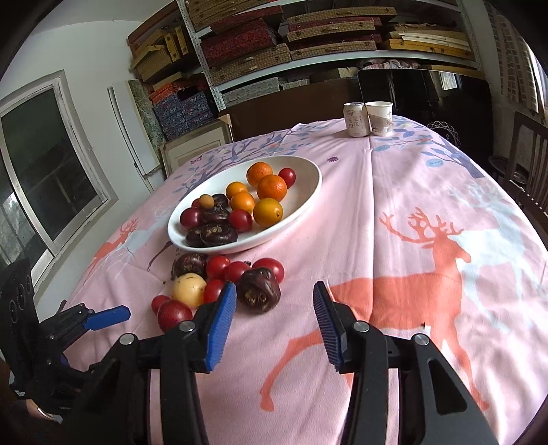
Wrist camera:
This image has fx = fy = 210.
Based on this photo, what's the distance between the surface at [304, 138] and the surface at [200, 109]? It's about 47.0 inches.
camera-to-surface at [108, 206] minus camera-to-surface at [304, 138]? Close to 21.1 inches.
From the surface at [185, 291], how far is the surface at [402, 231]? 9.7 inches
I need to know: is the surface at [231, 138] nearer the camera than the surface at [402, 231] is? No.
